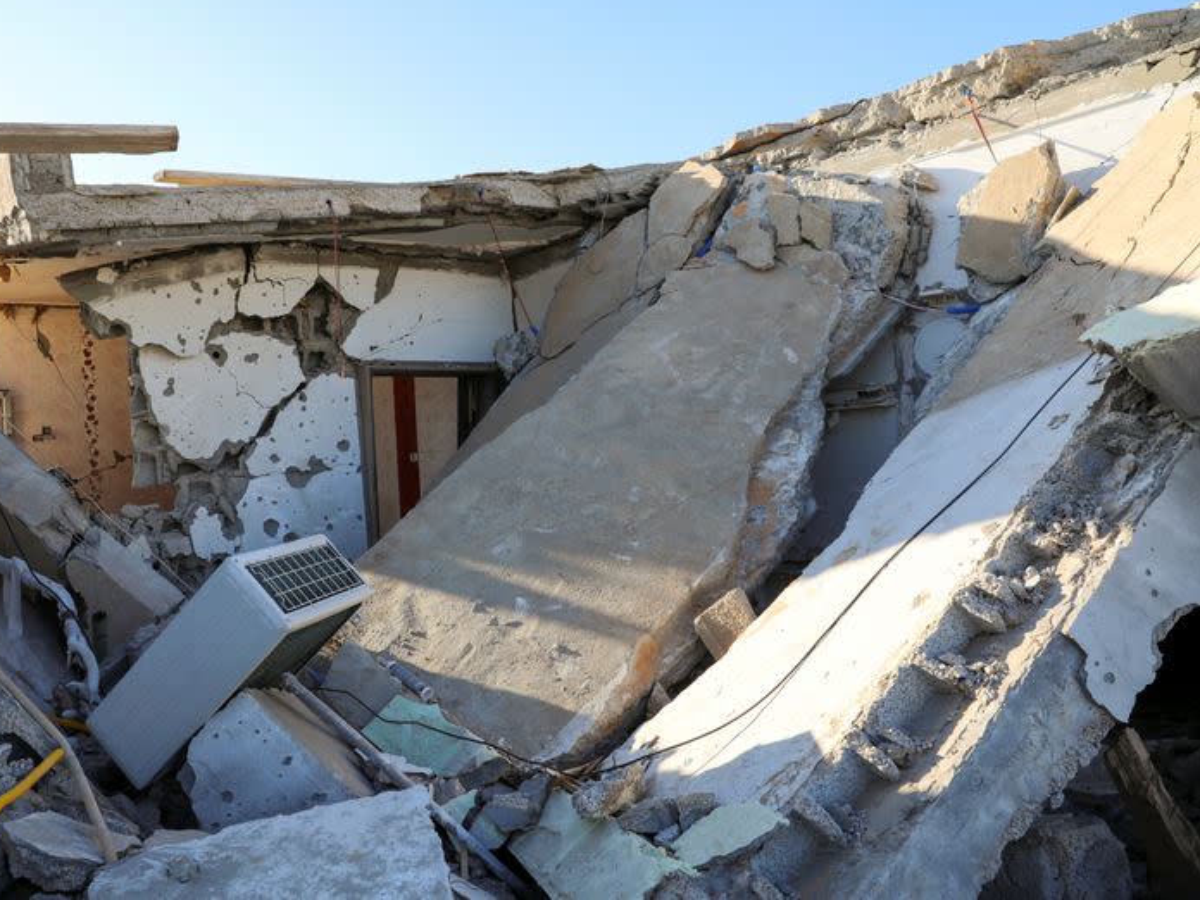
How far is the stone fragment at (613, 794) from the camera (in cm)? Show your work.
Opposite edges: (574, 808), (646, 780)
Real span ≈ 22.4 cm
Span in the image = √((646 − 574)² + (808 − 780)²) = 77 px
Focal length ≈ 1100 px
Depth = focal length × real span / span in the image = 1100 × 22.4 / 77 = 320.0 cm
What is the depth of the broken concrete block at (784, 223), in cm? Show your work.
Opposite edges: (782, 193), (786, 247)
Real span ≈ 28.8 cm
Span in the image = √((786 − 782)² + (247 − 193)²) = 54 px
Depth = focal length × real span / span in the image = 1100 × 28.8 / 54 = 586.7 cm
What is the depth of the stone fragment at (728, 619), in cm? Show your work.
Opposite edges: (702, 642), (750, 602)
Real span ≈ 25.0 cm
Span in the image = √((750 − 702)² + (642 − 602)²) = 62 px
Depth = focal length × real span / span in the image = 1100 × 25.0 / 62 = 443.5 cm
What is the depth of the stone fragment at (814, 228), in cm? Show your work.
Opposite edges: (817, 202), (817, 249)
Real span ≈ 24.7 cm
Span in the image = 249 − 202 = 47 px
Depth = focal length × real span / span in the image = 1100 × 24.7 / 47 = 578.1 cm
